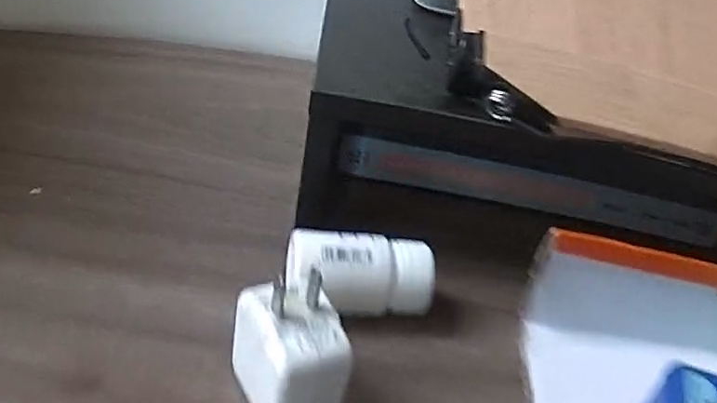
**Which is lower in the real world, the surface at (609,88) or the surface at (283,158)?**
the surface at (283,158)

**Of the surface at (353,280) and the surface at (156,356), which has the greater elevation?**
the surface at (353,280)

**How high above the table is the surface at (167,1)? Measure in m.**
roughly 0.025 m

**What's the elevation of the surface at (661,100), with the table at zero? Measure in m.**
roughly 0.100 m

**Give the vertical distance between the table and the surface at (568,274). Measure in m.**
roughly 0.032 m

